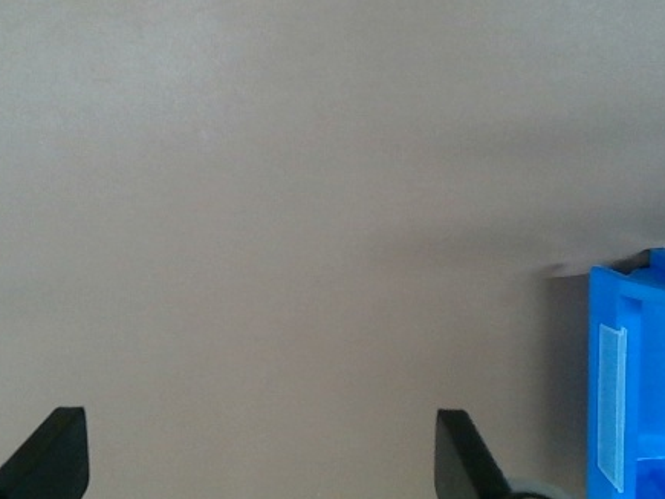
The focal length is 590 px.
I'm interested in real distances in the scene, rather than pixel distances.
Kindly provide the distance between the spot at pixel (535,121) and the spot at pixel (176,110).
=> roughly 12.9 inches
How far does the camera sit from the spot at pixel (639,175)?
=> roughly 21.6 inches
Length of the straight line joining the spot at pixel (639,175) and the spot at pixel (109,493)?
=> roughly 24.7 inches
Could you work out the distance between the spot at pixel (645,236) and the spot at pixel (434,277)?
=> roughly 7.8 inches
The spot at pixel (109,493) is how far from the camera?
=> roughly 25.3 inches
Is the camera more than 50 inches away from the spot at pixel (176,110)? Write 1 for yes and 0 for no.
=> 0
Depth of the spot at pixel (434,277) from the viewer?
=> roughly 22.7 inches
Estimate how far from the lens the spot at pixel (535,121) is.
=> roughly 21.2 inches
